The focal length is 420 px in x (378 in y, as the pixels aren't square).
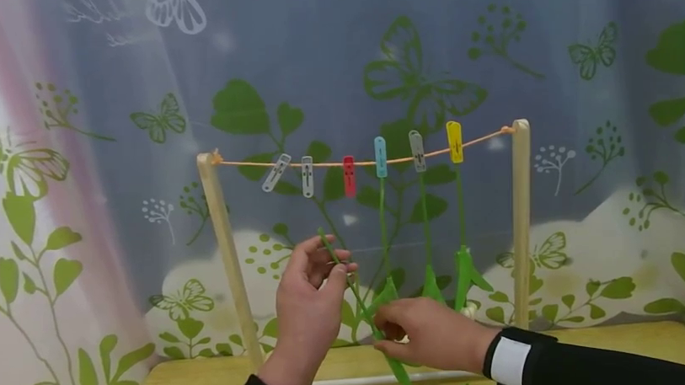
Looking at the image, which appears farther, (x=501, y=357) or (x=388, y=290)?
(x=388, y=290)

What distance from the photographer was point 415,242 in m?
0.69

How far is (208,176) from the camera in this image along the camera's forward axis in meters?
0.53

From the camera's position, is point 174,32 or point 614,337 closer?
point 174,32

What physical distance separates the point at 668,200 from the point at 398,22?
509 millimetres

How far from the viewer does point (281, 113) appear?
2.005 feet

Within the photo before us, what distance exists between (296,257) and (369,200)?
0.22m

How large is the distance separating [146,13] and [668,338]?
3.258ft

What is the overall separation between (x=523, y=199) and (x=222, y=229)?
39.3cm

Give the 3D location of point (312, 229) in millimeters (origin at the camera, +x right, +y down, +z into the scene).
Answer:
(-46, 65, 669)

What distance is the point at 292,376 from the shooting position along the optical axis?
40.7cm

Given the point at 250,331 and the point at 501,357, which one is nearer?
the point at 501,357

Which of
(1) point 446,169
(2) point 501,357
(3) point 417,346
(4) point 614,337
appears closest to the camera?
(2) point 501,357

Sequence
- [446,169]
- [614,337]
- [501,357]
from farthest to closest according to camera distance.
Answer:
[614,337] > [446,169] > [501,357]

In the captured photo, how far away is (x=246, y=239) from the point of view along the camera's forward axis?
687 millimetres

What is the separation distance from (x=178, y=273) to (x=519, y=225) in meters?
0.56

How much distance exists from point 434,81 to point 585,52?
19.8 cm

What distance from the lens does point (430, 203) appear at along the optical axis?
65.2 centimetres

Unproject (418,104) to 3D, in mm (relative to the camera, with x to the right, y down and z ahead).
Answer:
(105, -135, 595)

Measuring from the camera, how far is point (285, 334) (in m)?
0.43

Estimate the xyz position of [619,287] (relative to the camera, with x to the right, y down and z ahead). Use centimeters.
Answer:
(47.7, 18.2, 70.3)

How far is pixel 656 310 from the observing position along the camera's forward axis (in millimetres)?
732

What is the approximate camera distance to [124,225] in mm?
700
